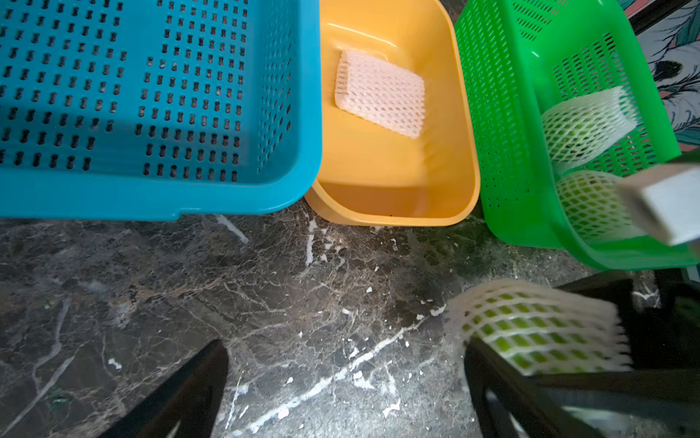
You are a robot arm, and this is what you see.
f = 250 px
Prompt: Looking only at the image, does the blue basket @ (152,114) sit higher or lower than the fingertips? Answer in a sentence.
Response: The blue basket @ (152,114) is higher in the image.

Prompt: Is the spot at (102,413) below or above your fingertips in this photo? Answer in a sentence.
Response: The spot at (102,413) appears below the fingertips in the photo.

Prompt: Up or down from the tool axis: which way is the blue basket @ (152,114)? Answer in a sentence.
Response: In the end effector's frame, pointing straight at the blue basket @ (152,114) requires the gripper to move up.

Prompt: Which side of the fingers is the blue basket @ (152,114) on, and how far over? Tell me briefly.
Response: Approximately 6.2 inches to the left.

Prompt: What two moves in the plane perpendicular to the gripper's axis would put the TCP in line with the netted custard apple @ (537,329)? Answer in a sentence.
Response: Shift 4.4 inches to the right and 1.2 inches down.

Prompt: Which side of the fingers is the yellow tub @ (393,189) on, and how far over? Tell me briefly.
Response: Approximately 2.1 inches to the right.

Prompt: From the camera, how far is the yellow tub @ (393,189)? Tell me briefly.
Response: Approximately 10.3 inches.

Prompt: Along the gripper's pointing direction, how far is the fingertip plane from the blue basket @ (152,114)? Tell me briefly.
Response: Looks like 6.0 inches.

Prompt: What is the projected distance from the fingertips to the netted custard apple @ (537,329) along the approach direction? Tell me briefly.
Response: Still 1.3 inches.

